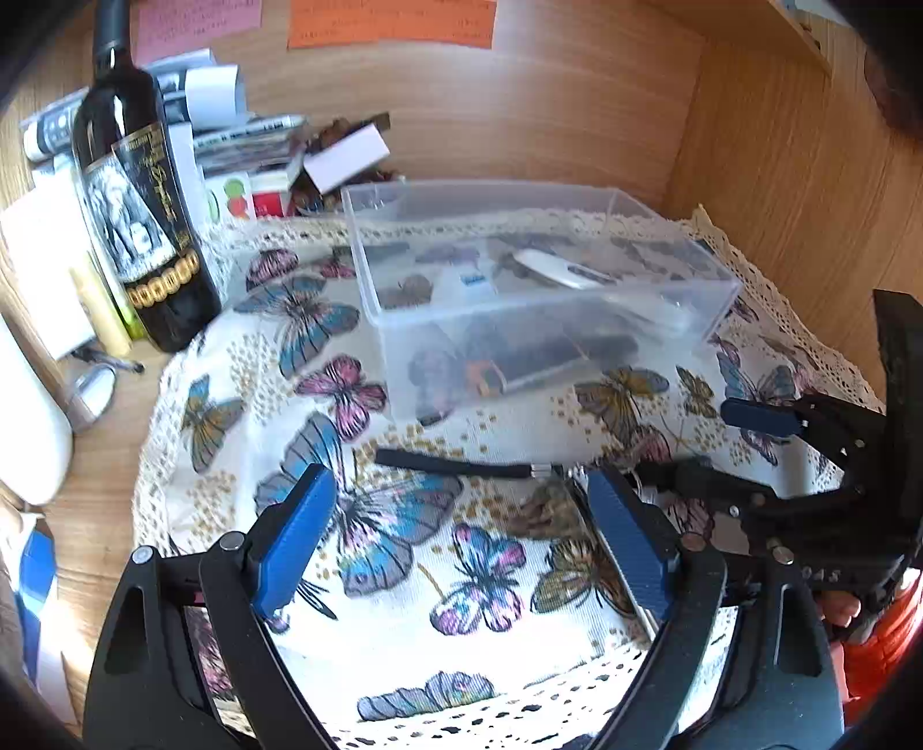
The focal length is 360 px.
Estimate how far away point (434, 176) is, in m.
0.358
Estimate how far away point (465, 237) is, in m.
0.324
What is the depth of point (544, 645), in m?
0.111
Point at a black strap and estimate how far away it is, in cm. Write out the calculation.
Pixel: (456, 463)
Opposite edges: (375, 457), (532, 474)
Span in pixels = sqrt((532 - 375)**2 + (474 - 457)**2) = 158 px
True span ~ 7.7 cm
Depth = focal length * true span / span in pixels = 360 * 7.7 / 158 = 17.5 cm
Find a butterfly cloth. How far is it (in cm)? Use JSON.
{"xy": [404, 623], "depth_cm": 11.4}
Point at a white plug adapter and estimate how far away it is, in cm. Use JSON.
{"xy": [471, 283], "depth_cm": 20.2}
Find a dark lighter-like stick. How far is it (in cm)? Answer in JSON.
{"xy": [537, 370], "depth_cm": 18.9}
